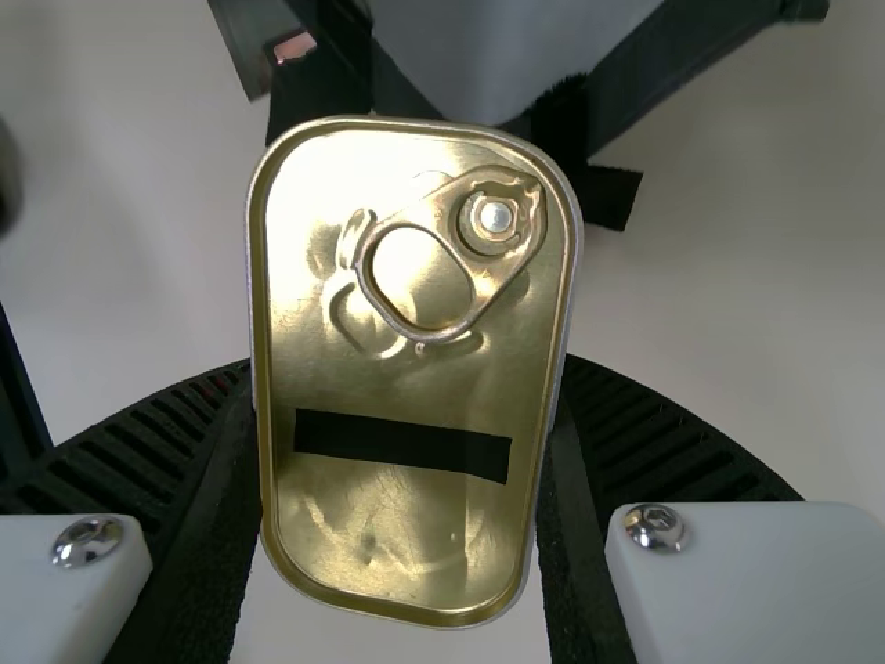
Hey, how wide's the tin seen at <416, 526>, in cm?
about 5.3 cm
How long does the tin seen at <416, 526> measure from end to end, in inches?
about 3.5 in
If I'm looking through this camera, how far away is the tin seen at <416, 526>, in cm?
about 9.8 cm
